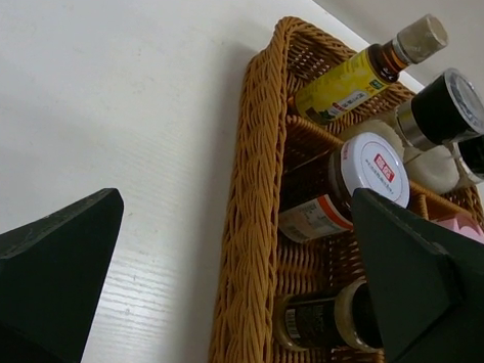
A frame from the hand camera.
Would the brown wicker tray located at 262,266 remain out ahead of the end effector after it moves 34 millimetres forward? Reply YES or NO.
NO
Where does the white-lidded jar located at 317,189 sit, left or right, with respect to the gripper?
Right, judging by the image.
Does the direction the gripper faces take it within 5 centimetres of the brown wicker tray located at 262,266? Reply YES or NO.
NO
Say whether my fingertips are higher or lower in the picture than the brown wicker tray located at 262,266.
The fingertips are higher in the picture.
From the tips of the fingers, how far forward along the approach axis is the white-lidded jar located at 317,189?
Something like 7.8 centimetres.
